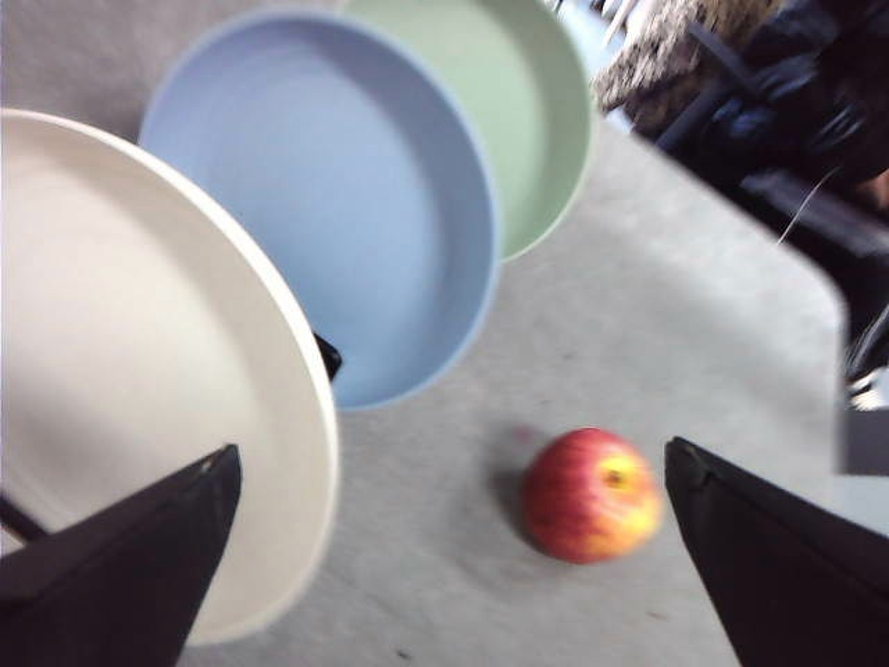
Suppose a robot must pull the apple, not push it, so it ends up further off-centre in the image. Which side of the apple should the gripper hold, right or left?
Answer:
right
Scanning this image left to right, as in English, would you reach the apple after or before the centre?
Answer:
after
